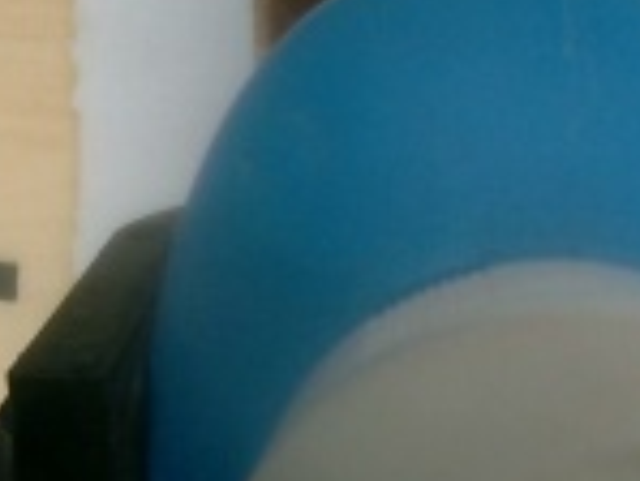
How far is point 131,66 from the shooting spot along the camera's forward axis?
46.4 centimetres

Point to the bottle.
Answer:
(526, 255)

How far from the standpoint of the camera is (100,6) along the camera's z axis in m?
0.463

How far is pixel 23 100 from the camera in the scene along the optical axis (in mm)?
482

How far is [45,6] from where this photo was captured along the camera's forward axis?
1.545ft
